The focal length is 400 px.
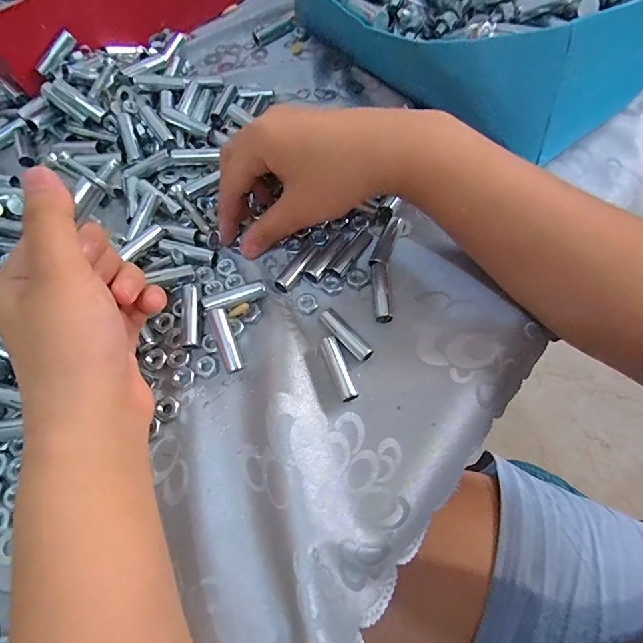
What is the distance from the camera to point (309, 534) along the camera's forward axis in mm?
198

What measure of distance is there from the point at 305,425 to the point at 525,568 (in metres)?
0.201

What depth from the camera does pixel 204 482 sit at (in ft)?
0.718

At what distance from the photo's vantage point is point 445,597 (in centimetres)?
27.6

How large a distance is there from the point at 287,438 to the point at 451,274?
152mm

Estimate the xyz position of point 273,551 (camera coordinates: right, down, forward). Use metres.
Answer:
(-0.024, 0.114, 0.199)

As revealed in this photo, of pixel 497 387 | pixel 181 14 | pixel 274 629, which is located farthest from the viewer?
pixel 181 14

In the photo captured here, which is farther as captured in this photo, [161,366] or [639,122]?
[639,122]

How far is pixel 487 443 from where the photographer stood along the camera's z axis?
3.191 ft

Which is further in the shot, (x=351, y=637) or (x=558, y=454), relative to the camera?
(x=558, y=454)

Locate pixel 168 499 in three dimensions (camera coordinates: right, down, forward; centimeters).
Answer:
(-8.3, 9.7, 21.8)

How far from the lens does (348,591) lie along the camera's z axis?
199 millimetres

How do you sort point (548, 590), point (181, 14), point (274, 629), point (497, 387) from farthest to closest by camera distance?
point (181, 14)
point (548, 590)
point (497, 387)
point (274, 629)

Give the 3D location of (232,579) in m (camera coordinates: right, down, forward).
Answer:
(-0.044, 0.128, 0.199)

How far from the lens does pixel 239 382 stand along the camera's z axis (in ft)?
0.795

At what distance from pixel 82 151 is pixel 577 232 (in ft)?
1.168

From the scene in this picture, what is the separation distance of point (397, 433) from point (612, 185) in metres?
0.251

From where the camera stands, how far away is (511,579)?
0.280 meters

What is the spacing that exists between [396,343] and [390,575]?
12.7cm

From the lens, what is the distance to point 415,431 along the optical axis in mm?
227

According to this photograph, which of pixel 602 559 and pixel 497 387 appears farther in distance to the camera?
pixel 602 559

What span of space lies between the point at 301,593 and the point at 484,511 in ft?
0.594

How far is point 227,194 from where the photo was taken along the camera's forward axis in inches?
9.76
